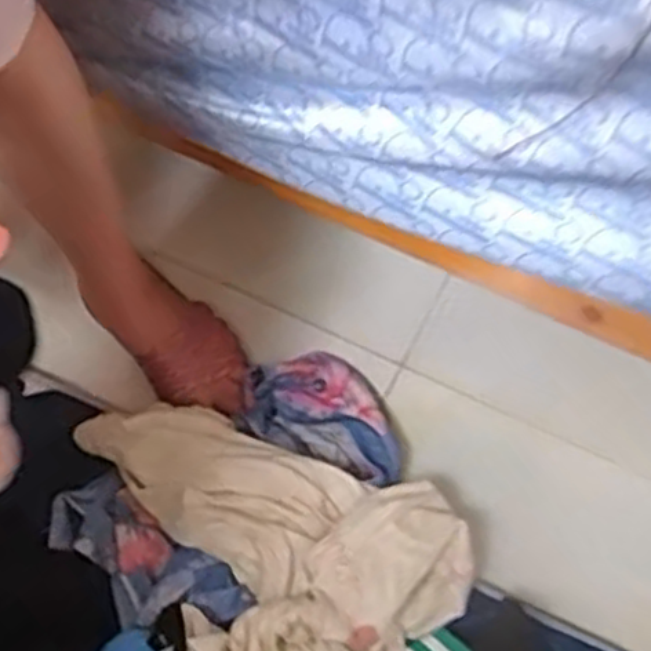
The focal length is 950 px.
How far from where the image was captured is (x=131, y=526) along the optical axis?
2.531 feet

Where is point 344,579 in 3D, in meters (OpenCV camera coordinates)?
(0.014, 0.197, 0.724)

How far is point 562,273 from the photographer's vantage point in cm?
59.8

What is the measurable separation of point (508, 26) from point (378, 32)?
80 millimetres

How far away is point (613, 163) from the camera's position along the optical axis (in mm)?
504

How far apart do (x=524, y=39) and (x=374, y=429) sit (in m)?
0.41

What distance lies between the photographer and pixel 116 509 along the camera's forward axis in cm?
78.1

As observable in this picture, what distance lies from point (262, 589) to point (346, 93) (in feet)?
1.24

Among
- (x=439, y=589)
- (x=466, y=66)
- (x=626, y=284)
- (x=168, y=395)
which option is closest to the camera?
(x=466, y=66)

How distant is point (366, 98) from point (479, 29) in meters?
0.12

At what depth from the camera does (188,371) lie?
828 millimetres

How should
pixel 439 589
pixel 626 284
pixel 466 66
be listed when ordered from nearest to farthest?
pixel 466 66 → pixel 626 284 → pixel 439 589

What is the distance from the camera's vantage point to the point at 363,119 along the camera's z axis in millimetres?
603

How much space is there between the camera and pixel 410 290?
1.04 meters

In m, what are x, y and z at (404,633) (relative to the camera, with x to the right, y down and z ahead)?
(0.061, 0.239, 0.721)

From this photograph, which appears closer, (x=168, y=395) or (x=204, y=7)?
(x=204, y=7)

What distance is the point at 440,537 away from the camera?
0.72 m

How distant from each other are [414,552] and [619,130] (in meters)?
0.36

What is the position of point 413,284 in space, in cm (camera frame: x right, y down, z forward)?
(9.6, -4.4, 103.6)

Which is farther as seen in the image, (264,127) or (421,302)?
(421,302)

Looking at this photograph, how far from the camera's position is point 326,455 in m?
0.81

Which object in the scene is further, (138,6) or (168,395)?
(168,395)

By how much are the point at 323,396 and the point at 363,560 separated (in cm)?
17.1
